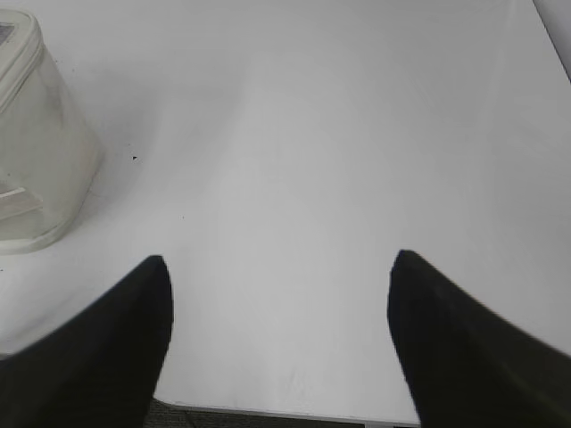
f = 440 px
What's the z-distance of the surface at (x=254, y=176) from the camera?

419 millimetres.

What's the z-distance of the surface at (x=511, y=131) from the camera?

446 millimetres.

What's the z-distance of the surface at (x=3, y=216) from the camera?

327 millimetres.

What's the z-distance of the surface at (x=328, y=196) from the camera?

406 millimetres.

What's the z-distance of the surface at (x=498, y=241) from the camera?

377 millimetres.

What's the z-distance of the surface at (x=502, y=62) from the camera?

505 millimetres.

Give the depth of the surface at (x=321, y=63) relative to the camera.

510 millimetres.

